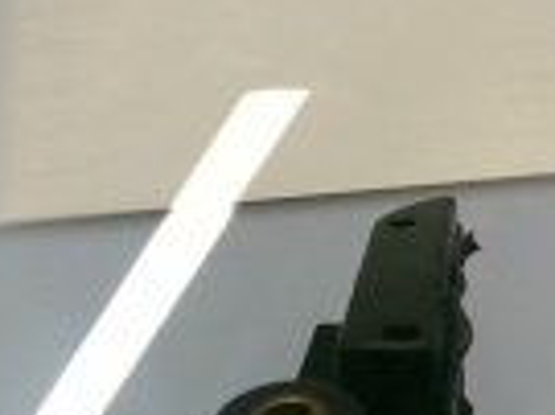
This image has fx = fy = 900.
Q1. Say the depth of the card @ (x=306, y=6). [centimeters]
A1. 20.3

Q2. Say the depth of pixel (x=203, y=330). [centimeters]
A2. 16.0

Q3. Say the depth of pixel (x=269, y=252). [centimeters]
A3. 16.8

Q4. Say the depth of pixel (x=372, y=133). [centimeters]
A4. 18.2

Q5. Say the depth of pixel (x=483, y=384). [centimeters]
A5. 15.1

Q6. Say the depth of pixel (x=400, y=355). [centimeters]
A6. 7.9

